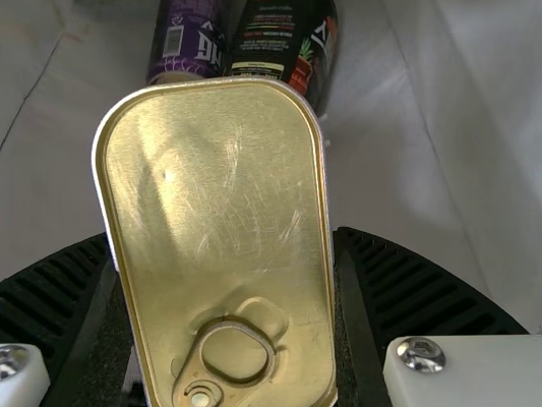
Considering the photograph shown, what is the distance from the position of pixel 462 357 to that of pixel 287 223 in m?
0.052

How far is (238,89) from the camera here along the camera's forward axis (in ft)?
0.316

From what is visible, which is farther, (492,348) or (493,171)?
(493,171)

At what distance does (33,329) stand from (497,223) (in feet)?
0.872

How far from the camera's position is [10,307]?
0.079 metres

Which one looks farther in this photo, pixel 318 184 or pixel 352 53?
pixel 352 53

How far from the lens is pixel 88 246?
0.338ft

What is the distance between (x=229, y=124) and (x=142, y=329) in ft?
0.186

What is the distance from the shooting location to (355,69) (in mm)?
316

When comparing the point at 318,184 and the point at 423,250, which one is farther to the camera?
the point at 423,250

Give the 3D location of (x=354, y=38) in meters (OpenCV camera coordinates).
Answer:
(0.068, -0.135, 0.328)

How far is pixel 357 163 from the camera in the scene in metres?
0.284

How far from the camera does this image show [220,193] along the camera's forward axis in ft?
0.328

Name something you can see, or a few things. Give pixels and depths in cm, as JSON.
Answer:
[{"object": "bottle", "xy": [285, 27], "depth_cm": 26.1}, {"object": "can", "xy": [188, 17], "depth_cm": 27.7}, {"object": "tin", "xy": [214, 200], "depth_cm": 10.0}]

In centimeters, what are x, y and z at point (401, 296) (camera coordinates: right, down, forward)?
(2.8, 2.0, 8.6)

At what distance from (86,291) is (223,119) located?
0.165 feet

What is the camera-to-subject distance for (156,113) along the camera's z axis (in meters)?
0.095

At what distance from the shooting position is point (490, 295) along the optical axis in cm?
24.1
